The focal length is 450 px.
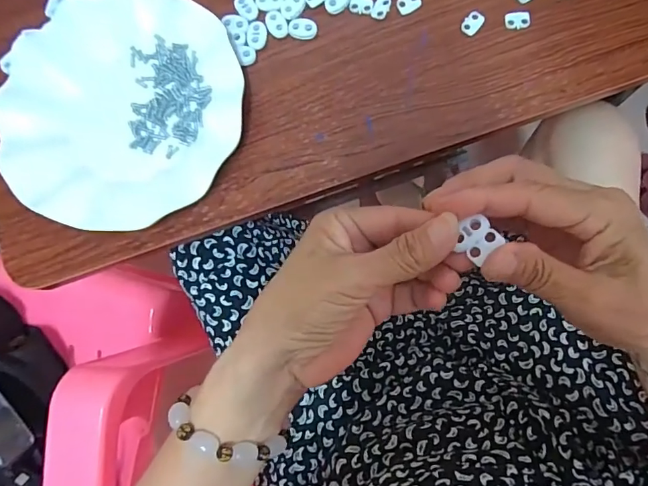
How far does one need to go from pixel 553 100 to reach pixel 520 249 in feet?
0.59

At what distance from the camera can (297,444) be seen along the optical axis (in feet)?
1.35

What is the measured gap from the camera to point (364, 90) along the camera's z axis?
0.35 m

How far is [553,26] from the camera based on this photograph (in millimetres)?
332

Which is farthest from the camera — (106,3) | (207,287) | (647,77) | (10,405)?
(10,405)

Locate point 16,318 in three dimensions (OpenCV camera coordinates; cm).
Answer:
(-38.3, 9.6, 60.7)

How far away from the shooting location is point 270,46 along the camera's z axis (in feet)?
1.20

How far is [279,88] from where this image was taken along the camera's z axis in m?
0.36

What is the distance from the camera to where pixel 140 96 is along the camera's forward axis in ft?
1.23

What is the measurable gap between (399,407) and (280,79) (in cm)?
30.4

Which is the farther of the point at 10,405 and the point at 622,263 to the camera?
the point at 10,405

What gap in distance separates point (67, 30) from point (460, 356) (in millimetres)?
462

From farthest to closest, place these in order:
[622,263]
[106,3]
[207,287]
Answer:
1. [207,287]
2. [106,3]
3. [622,263]

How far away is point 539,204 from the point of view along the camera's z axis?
20.4 centimetres

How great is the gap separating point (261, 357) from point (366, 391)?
236mm

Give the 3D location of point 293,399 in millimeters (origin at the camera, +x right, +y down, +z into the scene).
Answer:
(-15, 82, 238)

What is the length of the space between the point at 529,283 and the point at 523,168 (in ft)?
0.20

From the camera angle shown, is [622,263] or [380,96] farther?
[380,96]

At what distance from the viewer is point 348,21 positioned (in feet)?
1.18

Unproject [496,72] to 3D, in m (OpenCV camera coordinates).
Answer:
(0.136, -0.134, 0.337)

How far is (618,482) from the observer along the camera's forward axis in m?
0.29

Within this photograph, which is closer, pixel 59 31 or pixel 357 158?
pixel 357 158

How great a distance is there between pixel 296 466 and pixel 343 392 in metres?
0.08
